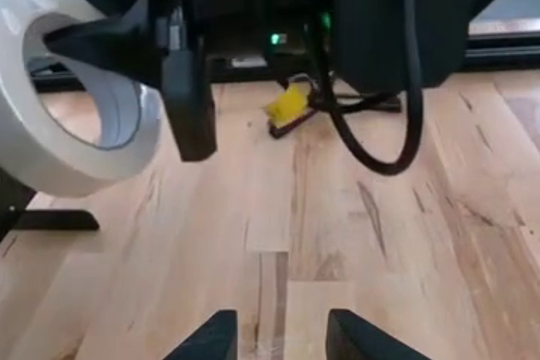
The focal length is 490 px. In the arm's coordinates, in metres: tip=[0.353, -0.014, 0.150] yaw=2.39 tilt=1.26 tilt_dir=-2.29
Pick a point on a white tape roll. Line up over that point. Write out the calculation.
White tape roll: pixel (68, 167)
Going straight down, the gripper lands: below the image
Offset right in the image ~ -0.103 m
Offset up in the image ~ 0.146 m
Image right, in the arm's axes = (cos(yaw), sin(yaw)) = (cos(2.39), sin(2.39)) = (-0.731, 0.683)
Image up, in the arm's axes = (-sin(yaw), cos(yaw)) = (-0.683, -0.731)
Move = offset right * image right + offset up * image up = -0.103 * (-0.731, 0.683) + 0.146 * (-0.683, -0.731) = (-0.024, -0.177) m
New position = tip + move = (0.353, -0.014) + (-0.024, -0.177) = (0.329, -0.191) m
Length of the move = sqrt((-0.024)**2 + (-0.177)**2) = 0.179 m
Already lined up (within 0.02 m)? 0.179 >= 0.02, so no
